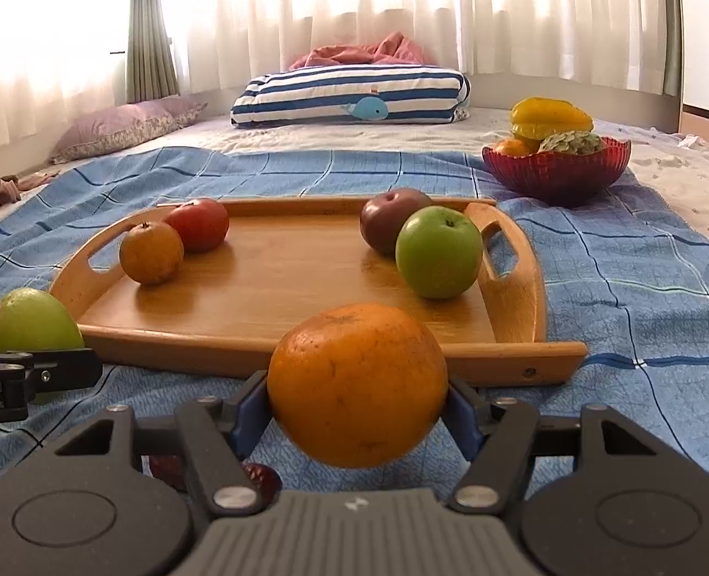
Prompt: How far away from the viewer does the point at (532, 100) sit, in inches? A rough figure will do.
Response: 20 inches.

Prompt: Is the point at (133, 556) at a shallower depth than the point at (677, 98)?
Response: Yes.

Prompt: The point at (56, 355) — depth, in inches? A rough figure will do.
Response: 6 inches.

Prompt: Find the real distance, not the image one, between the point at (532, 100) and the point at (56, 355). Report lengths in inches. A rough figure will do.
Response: 23 inches.

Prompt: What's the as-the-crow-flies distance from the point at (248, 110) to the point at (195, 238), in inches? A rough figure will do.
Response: 39 inches.

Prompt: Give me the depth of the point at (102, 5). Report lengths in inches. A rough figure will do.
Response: 48 inches.

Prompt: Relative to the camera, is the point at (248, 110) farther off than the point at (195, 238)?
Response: Yes.

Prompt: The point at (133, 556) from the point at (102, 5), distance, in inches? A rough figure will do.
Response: 79 inches.

